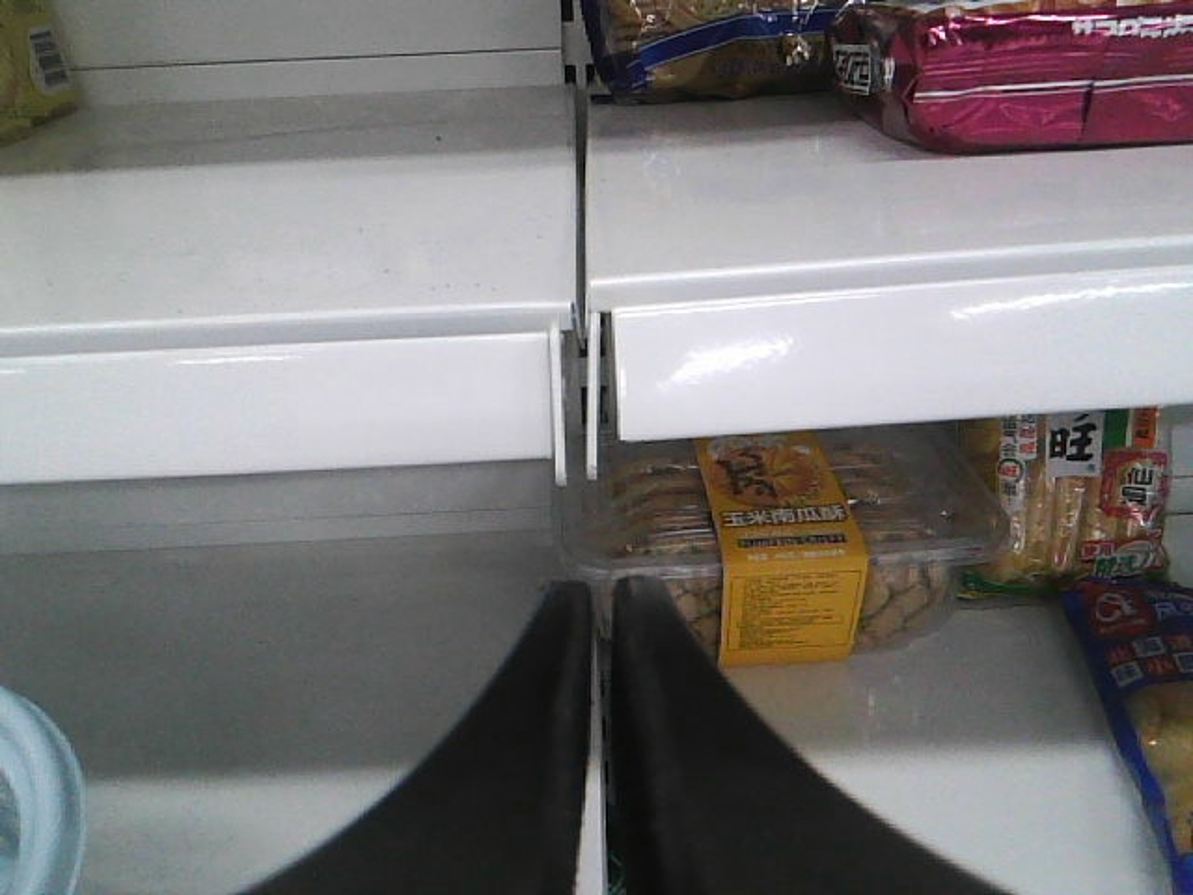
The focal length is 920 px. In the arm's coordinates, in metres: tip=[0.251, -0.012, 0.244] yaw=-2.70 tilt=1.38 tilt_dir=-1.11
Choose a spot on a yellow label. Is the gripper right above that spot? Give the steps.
Yellow label: at (783, 541)
Spot straight below the gripper: below the image
Gap right in the image ~ 0.084 m
Gap up in the image ~ 0.282 m
Image right, in the arm's axes = (cos(yaw), sin(yaw)) = (cos(-2.70), sin(-2.70)) = (-0.904, -0.427)
Image up, in the arm's axes = (-sin(yaw), cos(yaw)) = (0.427, -0.904)
Move = gap right * image right + gap up * image up = 0.084 * (-0.904, -0.427) + 0.282 * (0.427, -0.904) = (0.044, -0.291) m
New position = tip + move = (0.251, -0.012) + (0.044, -0.291) = (0.295, -0.303) m
Distance to move = sqrt(0.044**2 + (-0.291)**2) = 0.294 m
Lined up (within 0.02 m)? 0.294 >= 0.02, so no
